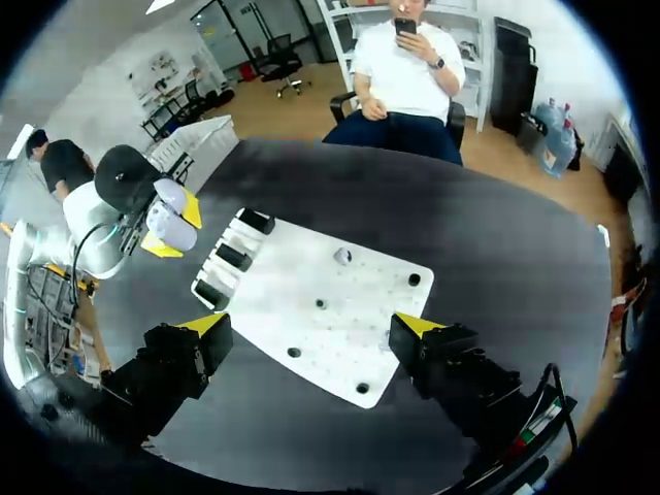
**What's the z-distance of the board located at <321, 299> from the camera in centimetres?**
~22.2 cm

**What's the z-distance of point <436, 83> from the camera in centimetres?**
~64.3 cm

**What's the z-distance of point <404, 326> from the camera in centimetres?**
~9.2 cm

